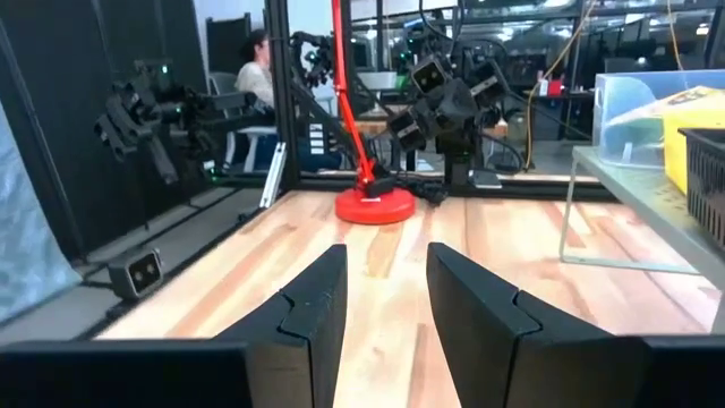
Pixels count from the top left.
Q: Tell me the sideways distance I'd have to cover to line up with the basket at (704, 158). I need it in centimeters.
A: 17.5 to the right
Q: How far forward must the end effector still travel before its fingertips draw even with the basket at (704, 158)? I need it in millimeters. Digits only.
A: 97
